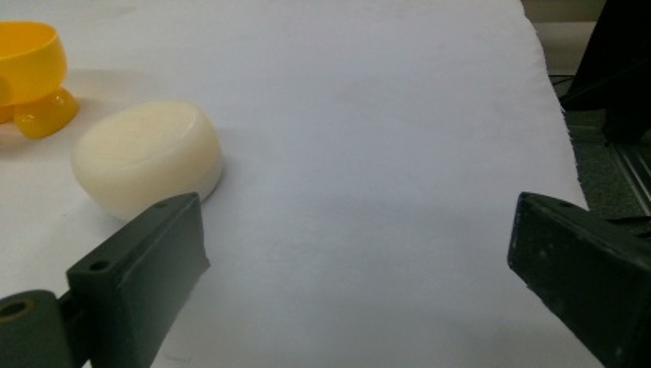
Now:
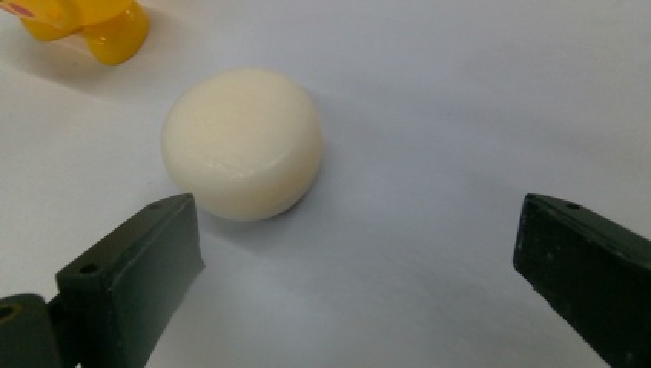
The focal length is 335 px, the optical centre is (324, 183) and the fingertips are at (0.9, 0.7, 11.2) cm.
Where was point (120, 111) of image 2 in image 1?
[41, 169]
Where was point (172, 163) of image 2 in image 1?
[83, 174]
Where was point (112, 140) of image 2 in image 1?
[30, 190]
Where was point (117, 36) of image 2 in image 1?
[45, 113]
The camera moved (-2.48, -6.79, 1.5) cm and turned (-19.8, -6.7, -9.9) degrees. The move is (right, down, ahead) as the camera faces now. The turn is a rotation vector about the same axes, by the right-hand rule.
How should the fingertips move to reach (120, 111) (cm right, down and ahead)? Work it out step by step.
In image 1: (41, 169)
Lens distortion: small
Without the rotation = (41, 169) rotated by (19.8, 6.7, 9.9) degrees = (95, 6)
Shift in y = 6 - 111 = -105 px
Pixels from centre = 6 - 183 = -177 px
Depth = (focal length * move down - pixels from centre * move ahead) / shift = (335 * (-6.79) - (-177) * 1.5) / (-105) = (-2274.65 - (-265.5)) / (-105) = -2009.15 / (-105) = 19.1 cm
Right of the camera ≈ -11.8 cm
Down from the camera ≈ -4.2 cm
From the fingertips = (right, down, depth) - fingertips = (-11.8, -4.2, 19.1) - (0.9, 0.7, 11.2) = (-12.7, -4.9, 7.9) cm
If I closed now, would that point be between the fingertips? no
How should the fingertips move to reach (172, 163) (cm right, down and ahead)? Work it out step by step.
In image 1: (83, 174)
Lens distortion: small
Without the rotation = (83, 174) rotated by (19.8, 6.7, 9.9) degrees = (135, 18)
Shift in y = 18 - 163 = -145 px
Pixels from centre = 18 - 183 = -165 px
Depth = (focal length * move down - pixels from centre * move ahead) / shift = (335 * (-6.79) - (-165) * 1.5) / (-145) = (-2274.65 - (-247.5)) / (-145) = -2027.15 / (-145) = 14.0 cm
Right of the camera = (x - centre x) * depth / focal length = (172 - 324) * 14.0 / 335 = -6.4 cm
Down from the camera = (y - centre y) * depth / focal length = (163 - 183) * 14.0 / 335 = -0.8 cm
From the fingertips = (right, down, depth) - fingertips = (-6.4, -0.8, 14.0) - (0.9, 0.7, 11.2) = (-7.3, -1.5, 2.8) cm
If I closed now, would that point be between the fingertips? no
